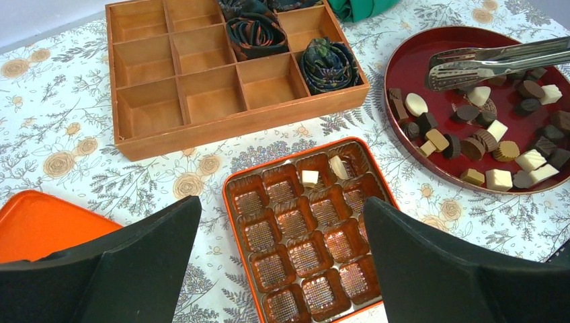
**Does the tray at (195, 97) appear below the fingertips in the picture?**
no

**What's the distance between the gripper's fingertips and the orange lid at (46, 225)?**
36.2 centimetres

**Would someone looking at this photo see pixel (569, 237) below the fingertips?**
yes

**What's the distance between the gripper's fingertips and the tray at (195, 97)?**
33.9 centimetres

